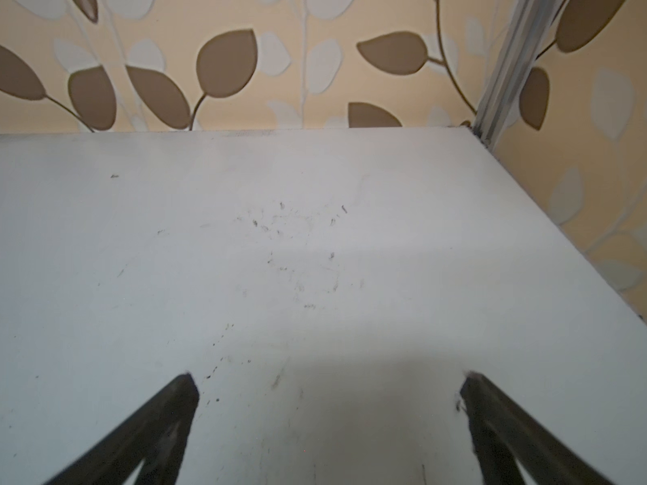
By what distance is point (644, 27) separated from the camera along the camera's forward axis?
0.257m

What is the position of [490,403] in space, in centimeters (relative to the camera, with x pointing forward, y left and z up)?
(8.0, -4.9, -4.4)

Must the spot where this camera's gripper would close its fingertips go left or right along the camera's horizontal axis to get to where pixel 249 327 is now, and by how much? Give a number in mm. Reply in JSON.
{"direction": "left", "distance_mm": 58}

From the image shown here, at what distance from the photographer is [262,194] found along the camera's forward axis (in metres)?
0.327

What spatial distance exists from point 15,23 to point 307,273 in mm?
519

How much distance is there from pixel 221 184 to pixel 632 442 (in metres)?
0.401

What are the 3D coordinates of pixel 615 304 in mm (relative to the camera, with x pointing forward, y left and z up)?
(222, -242, -48)

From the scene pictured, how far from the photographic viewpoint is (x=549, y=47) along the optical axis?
1.193 feet

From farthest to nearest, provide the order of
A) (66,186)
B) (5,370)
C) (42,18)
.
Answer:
(42,18) → (66,186) → (5,370)

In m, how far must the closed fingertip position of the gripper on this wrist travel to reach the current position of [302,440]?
0.094

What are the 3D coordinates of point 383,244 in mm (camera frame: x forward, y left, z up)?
(270, -60, -1)

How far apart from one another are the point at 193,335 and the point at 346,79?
0.401 m

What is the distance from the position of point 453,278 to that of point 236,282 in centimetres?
19.2

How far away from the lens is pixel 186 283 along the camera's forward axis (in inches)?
9.46

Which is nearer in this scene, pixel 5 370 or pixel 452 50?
pixel 5 370

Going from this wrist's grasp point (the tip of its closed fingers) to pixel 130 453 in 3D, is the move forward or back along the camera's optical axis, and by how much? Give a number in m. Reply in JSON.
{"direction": "back", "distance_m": 0.028}

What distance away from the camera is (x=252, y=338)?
207mm

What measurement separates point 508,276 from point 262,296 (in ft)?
0.716

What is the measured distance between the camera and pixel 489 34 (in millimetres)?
390

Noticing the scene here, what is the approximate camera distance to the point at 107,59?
0.400 meters

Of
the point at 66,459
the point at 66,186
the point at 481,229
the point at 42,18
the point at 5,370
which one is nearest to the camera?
the point at 66,459

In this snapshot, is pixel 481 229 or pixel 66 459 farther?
pixel 481 229

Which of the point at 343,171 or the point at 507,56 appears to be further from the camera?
the point at 507,56

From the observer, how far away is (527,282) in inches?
9.35

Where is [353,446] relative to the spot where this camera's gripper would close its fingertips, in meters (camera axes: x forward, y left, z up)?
(0.066, -0.017, -0.064)

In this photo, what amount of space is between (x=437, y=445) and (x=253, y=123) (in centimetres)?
47.0

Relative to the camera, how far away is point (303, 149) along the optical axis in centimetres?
40.1
